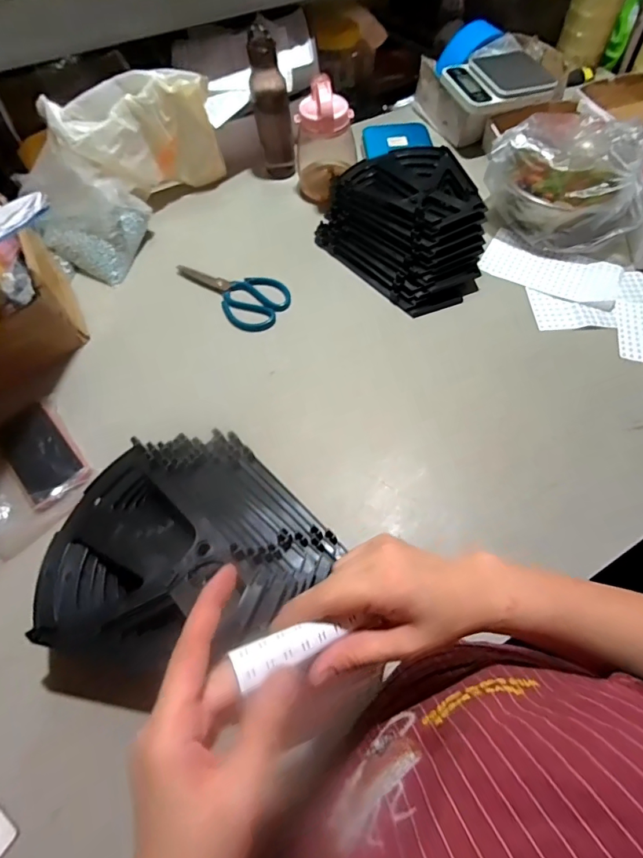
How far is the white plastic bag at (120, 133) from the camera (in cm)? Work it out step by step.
Edges: (50, 146), (206, 111)
Real size ~ 28.8 cm
Apparent size = sqrt((206 - 50)**2 + (146 - 111)**2) = 160 px
Focal length ~ 450 px
Distance = focal length * real size / apparent size = 450 * 28.8 / 160 = 81.0 cm
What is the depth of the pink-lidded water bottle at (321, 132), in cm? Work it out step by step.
Edges: (321, 74), (326, 205)
Real size ~ 24.2 cm
Apparent size = sqrt((326 - 321)**2 + (205 - 74)**2) = 131 px
Distance = focal length * real size / apparent size = 450 * 24.2 / 131 = 83.1 cm
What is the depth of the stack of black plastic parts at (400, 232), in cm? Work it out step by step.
Edges: (314, 232), (484, 232)
Real size ~ 30.6 cm
Apparent size = 484 - 314 = 170 px
Distance = focal length * real size / apparent size = 450 * 30.6 / 170 = 81.0 cm
